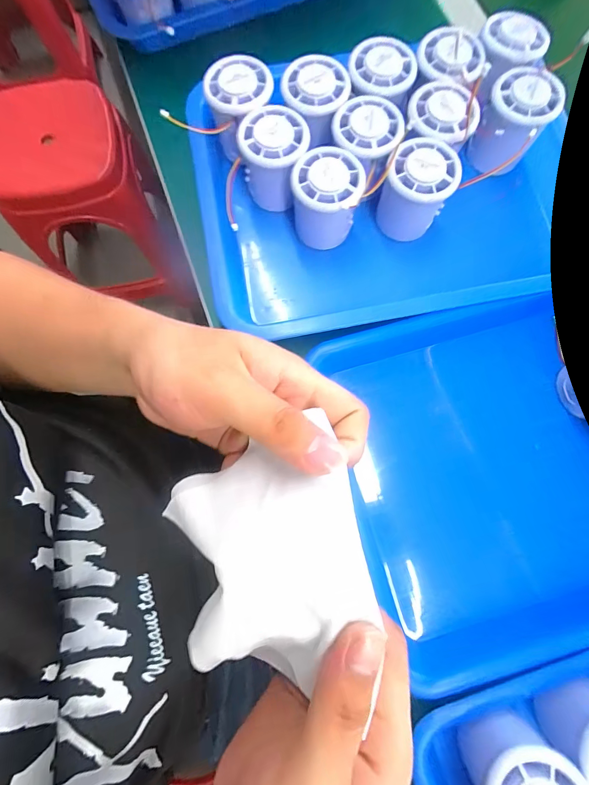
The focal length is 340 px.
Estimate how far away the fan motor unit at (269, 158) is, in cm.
29.0
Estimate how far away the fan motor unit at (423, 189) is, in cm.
28.2
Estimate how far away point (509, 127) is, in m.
0.266
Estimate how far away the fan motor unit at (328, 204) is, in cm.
28.1
